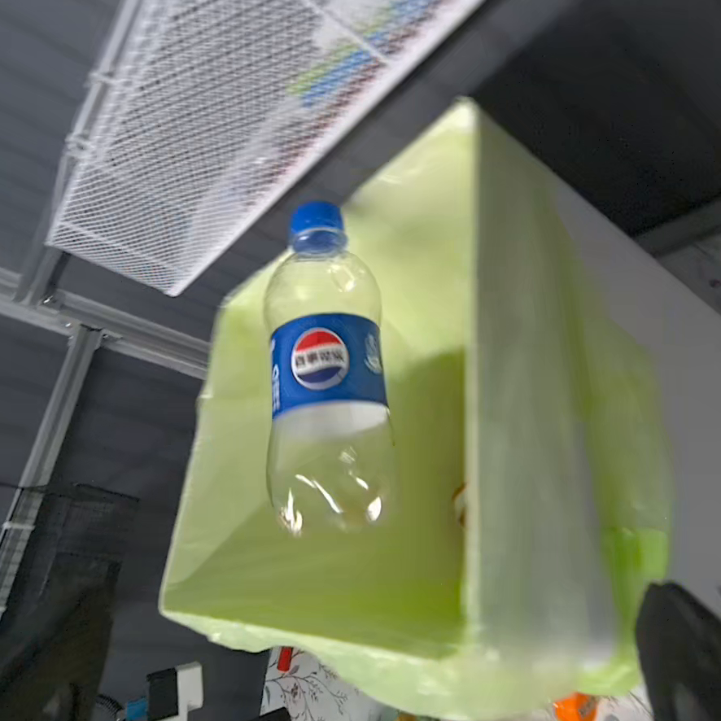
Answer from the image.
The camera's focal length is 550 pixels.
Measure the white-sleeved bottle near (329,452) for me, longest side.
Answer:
around 6in
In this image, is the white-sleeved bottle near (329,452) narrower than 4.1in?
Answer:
yep
